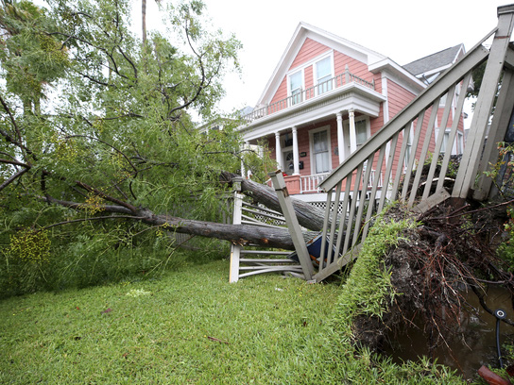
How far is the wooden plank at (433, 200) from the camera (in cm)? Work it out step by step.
Edges: (414, 212), (447, 191)
Real span ≈ 29.3 cm
Span in pixels = √((447 − 414)² + (212 − 191)²) = 39 px
Focal length ≈ 250 px
Depth = focal length × real span ÷ span in pixels = 250 × 29.3 ÷ 39 = 187.8 cm
